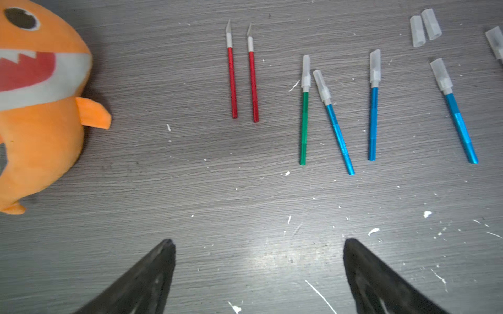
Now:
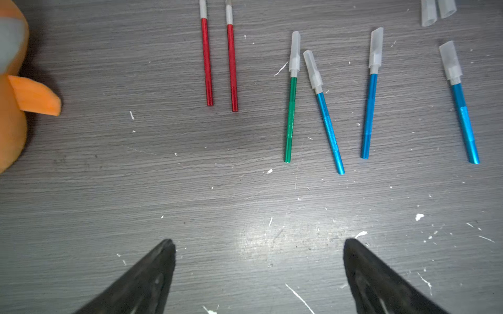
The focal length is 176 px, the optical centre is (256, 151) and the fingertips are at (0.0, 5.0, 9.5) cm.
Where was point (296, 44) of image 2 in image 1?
[306, 65]
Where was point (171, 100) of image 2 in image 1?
[202, 114]
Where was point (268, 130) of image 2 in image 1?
[285, 137]
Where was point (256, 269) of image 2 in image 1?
[277, 265]
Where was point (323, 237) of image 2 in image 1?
[338, 234]
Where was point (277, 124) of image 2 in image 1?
[292, 132]
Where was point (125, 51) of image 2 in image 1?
[165, 76]
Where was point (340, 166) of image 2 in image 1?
[350, 168]
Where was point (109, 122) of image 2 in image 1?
[149, 133]
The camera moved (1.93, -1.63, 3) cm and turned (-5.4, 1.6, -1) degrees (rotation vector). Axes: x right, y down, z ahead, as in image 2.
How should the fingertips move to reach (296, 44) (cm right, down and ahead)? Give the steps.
In image 1: (306, 65)
Lens distortion: small
Corrected for the turn = (306, 65) rotated by (5.4, -1.6, 1) degrees = (305, 45)
Shift in x = 305 - 296 = 9 px, too small to triangulate
Depth: about 20.4 cm
Right of the camera: about 4.7 cm
Down from the camera: about -11.7 cm
From the fingertips = (right, down, depth) - fingertips = (4.7, -11.7, 20.4) - (0.0, 5.0, 9.5) = (4.7, -16.7, 10.9) cm
Between the fingers? no
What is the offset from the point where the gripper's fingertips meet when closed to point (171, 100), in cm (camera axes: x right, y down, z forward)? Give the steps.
In image 1: (202, 114)
Lens distortion: small
Corrected for the turn = (202, 114) rotated by (5.4, -1.6, 1) degrees = (196, 95)
Shift in x = 196 - 171 = 25 px
Pixels from centre = 196 - 256 = -60 px
Depth = (focal length * move right - pixels from centre * move ahead) / shift = (176 * 1.93 - (-60) * 3) / 25 = (339.68 - (-180)) / 25 = 519.68 / 25 = 20.8 cm
Right of the camera: about -10.0 cm
Down from the camera: about -5.7 cm
From the fingertips = (right, down, depth) - fingertips = (-10.0, -5.7, 20.8) - (0.0, 5.0, 9.5) = (-10.0, -10.7, 11.3) cm
Between the fingers? no
